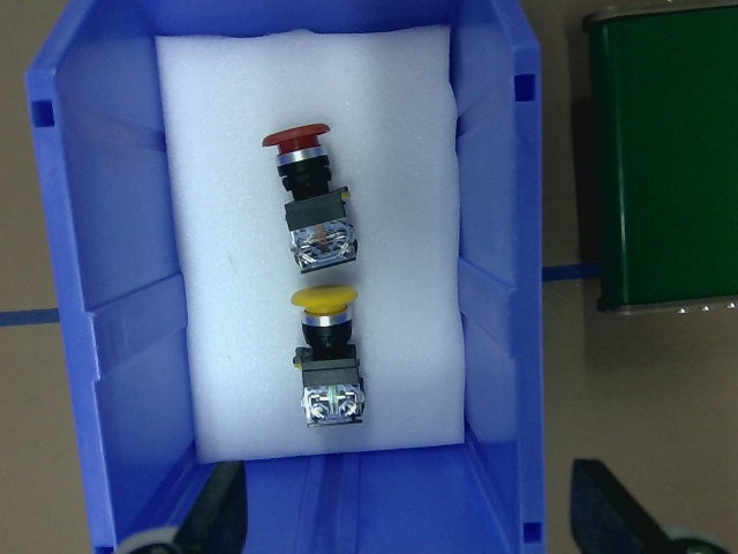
What's the image-vertical offset of the white foam at 377,87 from the gripper's line in the wrist camera (centimeters)?

Up: 15 centimeters.

What three-part shift, in the hand's frame, reaches the blue bin at 469,496 (centimeters)?

Right: 4 centimeters; down: 8 centimeters; forward: 13 centimeters.

Forward gap along the approach axis between gripper tips and the white foam at 377,87 (centimeters)?

Around 17 centimeters.

I need to center on the white foam at 377,87. Shift left or right?

Left.

